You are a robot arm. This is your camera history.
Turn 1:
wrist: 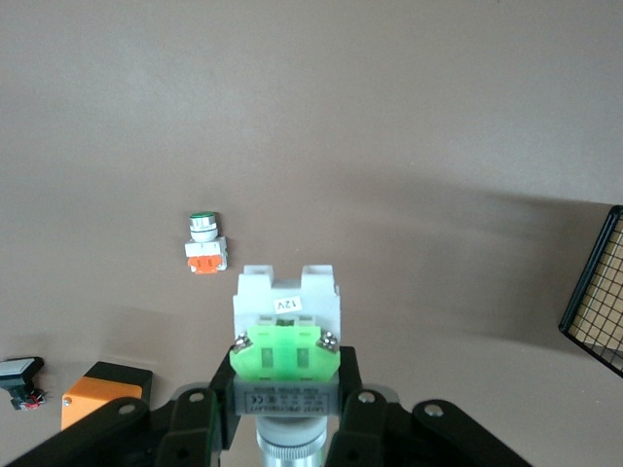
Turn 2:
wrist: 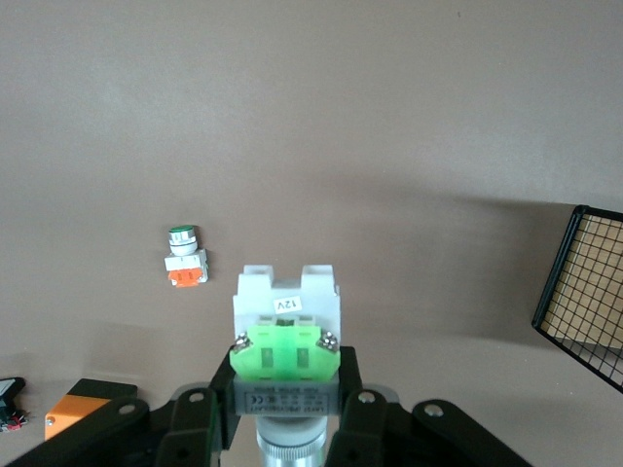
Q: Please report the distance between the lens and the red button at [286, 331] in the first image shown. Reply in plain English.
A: The camera depth at the red button at [286, 331] in the first image shown is 13.0 cm.
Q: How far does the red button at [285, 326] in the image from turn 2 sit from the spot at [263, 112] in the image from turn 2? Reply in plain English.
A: Measured in 3D, the distance from the spot at [263, 112] in the image from turn 2 to the red button at [285, 326] in the image from turn 2 is 31.3 cm.
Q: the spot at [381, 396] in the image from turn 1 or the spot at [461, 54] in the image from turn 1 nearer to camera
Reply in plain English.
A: Out of the spot at [381, 396] in the image from turn 1 and the spot at [461, 54] in the image from turn 1, closest to the camera is the spot at [381, 396] in the image from turn 1.
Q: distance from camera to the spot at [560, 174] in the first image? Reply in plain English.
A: The distance from the camera to the spot at [560, 174] in the first image is 40.2 cm.
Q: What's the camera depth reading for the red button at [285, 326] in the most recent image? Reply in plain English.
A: The camera sees the red button at [285, 326] in the most recent image at a depth of 13.0 cm.
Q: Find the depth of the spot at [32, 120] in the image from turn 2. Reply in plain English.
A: In camera coordinates, the spot at [32, 120] in the image from turn 2 has a depth of 38.7 cm.
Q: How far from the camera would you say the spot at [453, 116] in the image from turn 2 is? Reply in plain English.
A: The z-distance from the camera to the spot at [453, 116] in the image from turn 2 is 40.3 cm.
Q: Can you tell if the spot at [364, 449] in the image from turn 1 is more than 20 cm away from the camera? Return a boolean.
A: false
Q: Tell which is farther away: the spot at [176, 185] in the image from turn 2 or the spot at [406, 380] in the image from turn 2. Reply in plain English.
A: Of the spot at [176, 185] in the image from turn 2 and the spot at [406, 380] in the image from turn 2, the one with the larger depth is the spot at [406, 380] in the image from turn 2.
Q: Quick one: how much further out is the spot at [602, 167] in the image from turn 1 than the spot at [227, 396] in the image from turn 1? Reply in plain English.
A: Seen from the camera, the spot at [602, 167] in the image from turn 1 lies further off than the spot at [227, 396] in the image from turn 1 by about 27.5 cm.
